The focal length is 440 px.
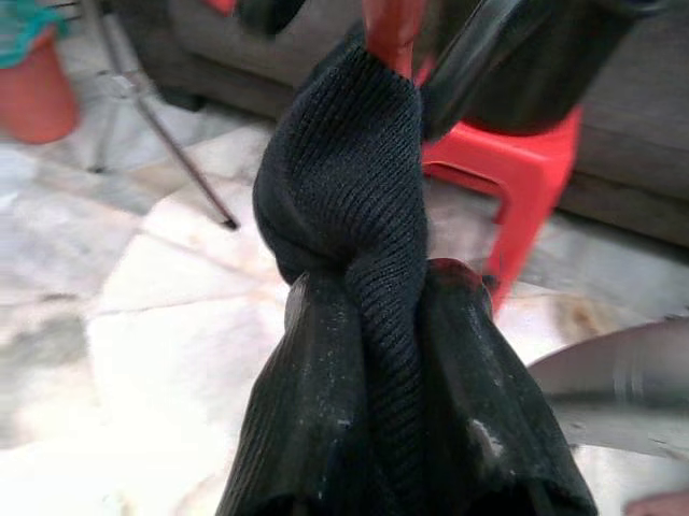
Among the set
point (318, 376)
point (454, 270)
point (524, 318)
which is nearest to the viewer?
point (318, 376)

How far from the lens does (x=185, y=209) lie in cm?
102.9

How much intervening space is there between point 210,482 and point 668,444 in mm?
656

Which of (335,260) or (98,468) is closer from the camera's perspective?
(335,260)

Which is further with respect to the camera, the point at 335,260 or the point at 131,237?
the point at 131,237

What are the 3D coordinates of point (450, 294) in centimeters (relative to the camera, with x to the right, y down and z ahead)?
(1.7, 0.7, 7.4)

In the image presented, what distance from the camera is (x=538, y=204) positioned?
69.4 cm

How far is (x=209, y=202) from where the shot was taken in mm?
1048

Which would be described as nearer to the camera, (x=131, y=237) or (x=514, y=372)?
(x=514, y=372)

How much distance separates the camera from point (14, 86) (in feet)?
3.17

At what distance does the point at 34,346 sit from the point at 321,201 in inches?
38.00

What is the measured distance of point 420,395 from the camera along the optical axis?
0.223 ft

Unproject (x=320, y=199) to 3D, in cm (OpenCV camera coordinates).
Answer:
(-0.6, -1.0, 8.0)

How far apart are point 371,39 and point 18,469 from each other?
3.002 feet

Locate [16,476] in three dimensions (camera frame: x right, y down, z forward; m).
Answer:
(-0.539, 0.357, 0.690)

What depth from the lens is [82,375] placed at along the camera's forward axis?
79.1 centimetres

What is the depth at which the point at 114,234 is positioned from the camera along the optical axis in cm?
96.7

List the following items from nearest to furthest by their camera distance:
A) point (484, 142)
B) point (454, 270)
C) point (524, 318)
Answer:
point (454, 270), point (484, 142), point (524, 318)

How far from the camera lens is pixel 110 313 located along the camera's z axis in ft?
2.83

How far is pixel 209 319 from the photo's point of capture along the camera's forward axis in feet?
2.87

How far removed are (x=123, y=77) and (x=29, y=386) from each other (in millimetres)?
581

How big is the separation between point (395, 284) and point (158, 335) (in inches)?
34.59

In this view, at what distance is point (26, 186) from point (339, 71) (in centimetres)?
123.5
